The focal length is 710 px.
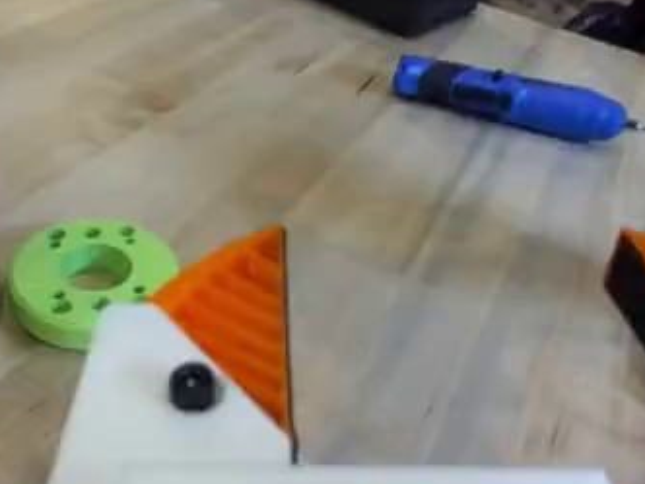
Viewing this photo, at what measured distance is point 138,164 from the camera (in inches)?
19.31

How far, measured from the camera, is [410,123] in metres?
0.62

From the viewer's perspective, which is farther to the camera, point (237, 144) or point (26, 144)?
point (237, 144)

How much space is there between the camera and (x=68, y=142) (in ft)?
1.63

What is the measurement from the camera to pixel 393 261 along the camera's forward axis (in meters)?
0.46

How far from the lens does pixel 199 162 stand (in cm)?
50.7

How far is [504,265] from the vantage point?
0.48 meters

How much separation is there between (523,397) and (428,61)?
1.155ft

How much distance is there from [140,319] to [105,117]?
1.471 feet

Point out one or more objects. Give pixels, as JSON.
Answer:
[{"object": "wedge", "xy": [234, 315]}]

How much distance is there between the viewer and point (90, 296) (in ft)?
1.17

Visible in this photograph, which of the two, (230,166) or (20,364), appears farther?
(230,166)

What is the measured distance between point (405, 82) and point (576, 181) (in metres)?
0.17

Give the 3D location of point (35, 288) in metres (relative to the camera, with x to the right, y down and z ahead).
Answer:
(-0.146, 0.024, 0.354)

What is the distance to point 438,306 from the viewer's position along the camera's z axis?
43.5 centimetres

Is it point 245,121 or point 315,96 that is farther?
point 315,96

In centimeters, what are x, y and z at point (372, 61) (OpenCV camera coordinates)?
(5.0, -18.2, 70.9)
